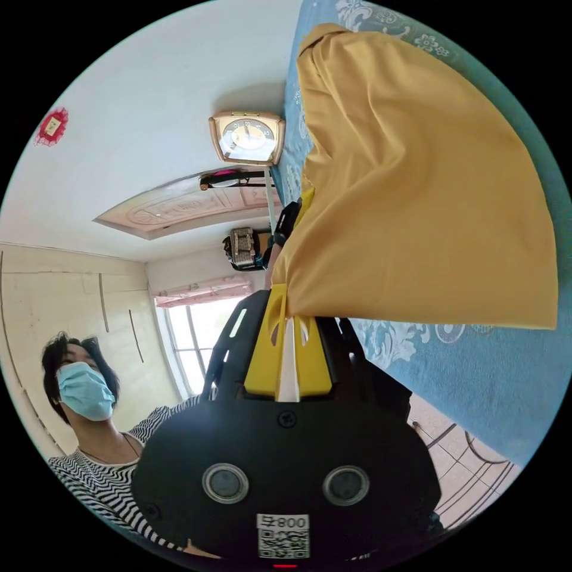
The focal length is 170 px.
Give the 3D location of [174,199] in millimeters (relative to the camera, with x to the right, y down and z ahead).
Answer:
(-1293, -1031, 1470)

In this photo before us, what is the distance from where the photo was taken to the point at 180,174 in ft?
3.496

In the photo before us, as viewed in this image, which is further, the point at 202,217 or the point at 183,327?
the point at 183,327

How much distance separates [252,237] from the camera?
280.8cm

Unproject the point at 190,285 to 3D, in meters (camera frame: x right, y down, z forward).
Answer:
(-2.251, -0.119, 3.435)

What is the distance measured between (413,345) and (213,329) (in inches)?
163.21

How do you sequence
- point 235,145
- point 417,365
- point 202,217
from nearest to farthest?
point 417,365 < point 235,145 < point 202,217

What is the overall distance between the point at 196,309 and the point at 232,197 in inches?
112.79

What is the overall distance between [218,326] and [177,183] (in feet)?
10.548

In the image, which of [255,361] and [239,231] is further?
[239,231]

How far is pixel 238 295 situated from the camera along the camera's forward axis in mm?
3496

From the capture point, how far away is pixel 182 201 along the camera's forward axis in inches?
61.06

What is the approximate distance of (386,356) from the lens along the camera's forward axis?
0.900 feet

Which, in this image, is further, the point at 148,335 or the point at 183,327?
the point at 183,327

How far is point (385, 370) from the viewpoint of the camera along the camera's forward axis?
27.8 centimetres

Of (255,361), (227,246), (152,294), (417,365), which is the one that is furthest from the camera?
(152,294)

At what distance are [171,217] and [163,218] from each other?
0.129 metres

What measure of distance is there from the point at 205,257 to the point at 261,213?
1.816 m

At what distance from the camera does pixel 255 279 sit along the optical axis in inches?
139.95

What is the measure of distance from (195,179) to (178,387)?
4712 millimetres

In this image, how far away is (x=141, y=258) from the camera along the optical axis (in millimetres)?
2818

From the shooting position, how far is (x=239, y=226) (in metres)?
2.637

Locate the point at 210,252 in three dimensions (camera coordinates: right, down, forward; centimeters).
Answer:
(-172.8, -85.0, 339.9)
